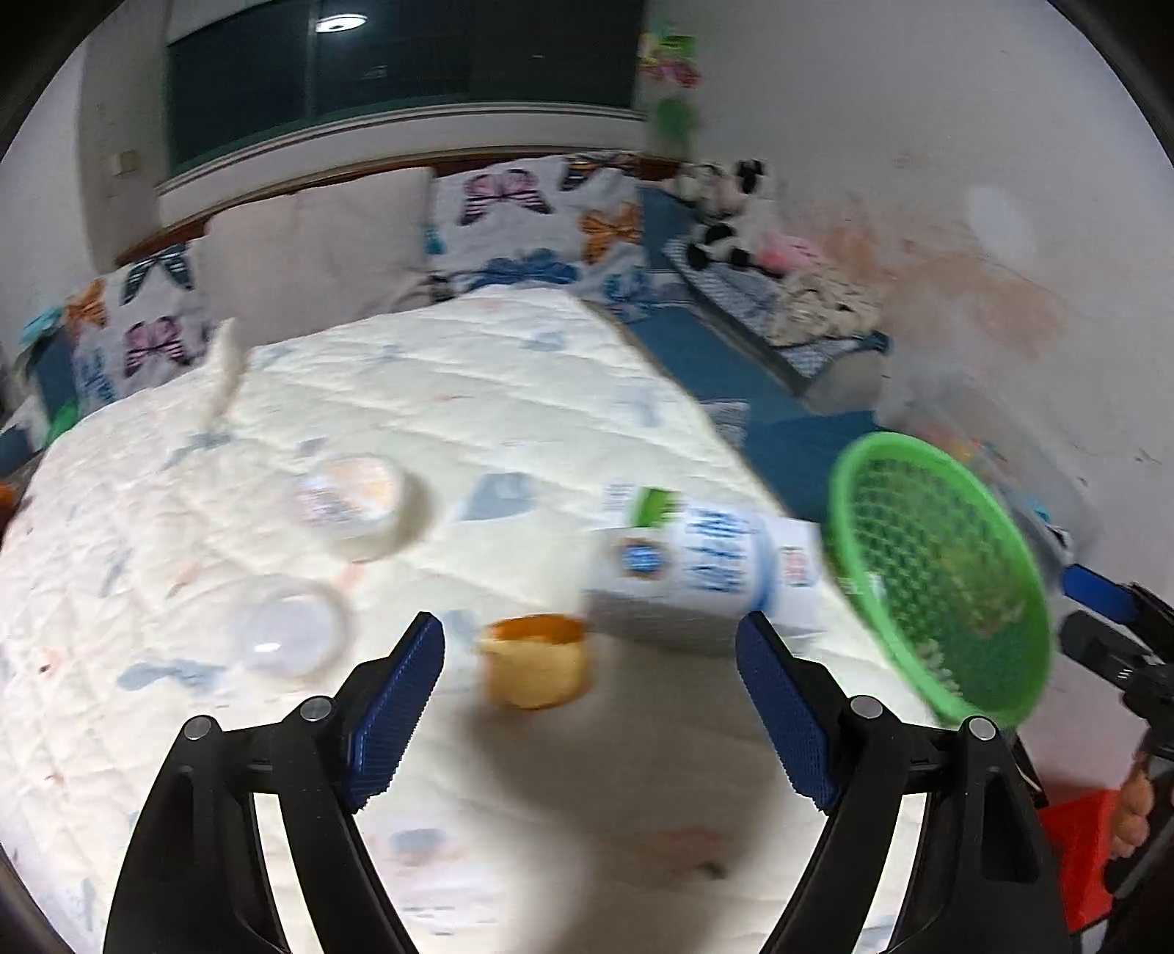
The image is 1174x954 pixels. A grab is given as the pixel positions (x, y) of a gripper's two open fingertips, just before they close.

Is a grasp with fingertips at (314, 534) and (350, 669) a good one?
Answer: No

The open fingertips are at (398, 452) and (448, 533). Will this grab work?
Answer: No

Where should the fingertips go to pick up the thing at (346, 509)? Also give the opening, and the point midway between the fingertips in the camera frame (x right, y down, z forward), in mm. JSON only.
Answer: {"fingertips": [[296, 544], [424, 485]], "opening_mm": 85, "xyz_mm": [-128, 9, 235]}

